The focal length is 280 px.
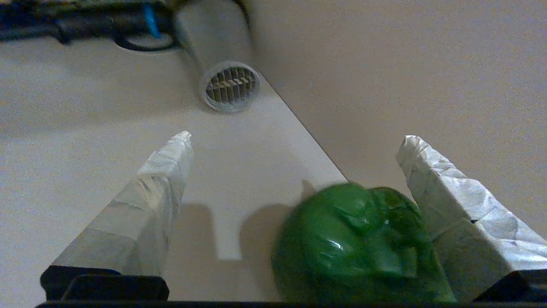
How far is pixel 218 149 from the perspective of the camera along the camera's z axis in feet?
0.81

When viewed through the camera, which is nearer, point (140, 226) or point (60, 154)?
point (140, 226)

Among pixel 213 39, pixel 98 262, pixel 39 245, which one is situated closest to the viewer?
pixel 98 262

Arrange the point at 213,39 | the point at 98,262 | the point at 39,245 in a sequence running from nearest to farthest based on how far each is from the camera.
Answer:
the point at 98,262, the point at 39,245, the point at 213,39

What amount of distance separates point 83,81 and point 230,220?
0.21 metres

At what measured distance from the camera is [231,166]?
23.8 cm

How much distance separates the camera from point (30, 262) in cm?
16.9

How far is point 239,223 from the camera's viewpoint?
206 mm

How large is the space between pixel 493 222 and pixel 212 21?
265 mm

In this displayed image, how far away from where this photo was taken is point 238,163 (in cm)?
24.1

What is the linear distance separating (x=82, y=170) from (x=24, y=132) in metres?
0.07

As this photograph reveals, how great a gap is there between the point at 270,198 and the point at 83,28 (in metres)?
0.29

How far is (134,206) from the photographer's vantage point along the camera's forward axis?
0.09 metres

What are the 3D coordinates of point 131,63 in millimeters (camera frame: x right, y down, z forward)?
(-158, -104, 305)

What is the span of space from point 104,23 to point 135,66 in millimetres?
65

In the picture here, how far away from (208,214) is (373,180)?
0.13 metres

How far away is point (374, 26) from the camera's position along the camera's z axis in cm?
18.3

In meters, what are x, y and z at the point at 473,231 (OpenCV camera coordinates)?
(0.060, 0.022, 0.082)

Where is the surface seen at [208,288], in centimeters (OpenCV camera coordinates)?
(-4.1, 8.3, 17.6)

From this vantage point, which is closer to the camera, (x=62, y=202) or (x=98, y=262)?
(x=98, y=262)

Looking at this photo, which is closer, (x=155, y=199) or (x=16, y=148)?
(x=155, y=199)

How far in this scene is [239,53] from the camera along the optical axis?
240 mm

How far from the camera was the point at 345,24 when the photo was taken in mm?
203
